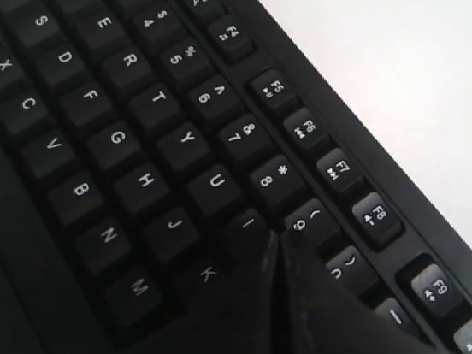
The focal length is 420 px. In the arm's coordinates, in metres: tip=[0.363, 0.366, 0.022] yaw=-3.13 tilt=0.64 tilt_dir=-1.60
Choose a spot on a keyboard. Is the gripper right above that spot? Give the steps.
Keyboard: pixel (160, 132)
Going straight down, the gripper lands at: (275, 282)
Error right in the picture ≈ -0.040 m
Error up in the picture ≈ 0.050 m
Picture right, in the arm's axes = (cos(yaw), sin(yaw)) = (cos(-3.13), sin(-3.13)) = (-1.000, -0.012)
Picture up, in the arm's axes = (-sin(yaw), cos(yaw)) = (0.012, -1.000)
Move = error right × picture right + error up × picture up = -0.040 × (-1.000, -0.012) + 0.050 × (0.012, -1.000) = (0.041, -0.050) m
Goal = tip + move = (0.363, 0.366) + (0.041, -0.050) = (0.404, 0.316) m
Length of the move = √(0.041² + (-0.050)²) = 0.065 m
Lined up (within 0.02 m)? 0.065 ≥ 0.02, so no
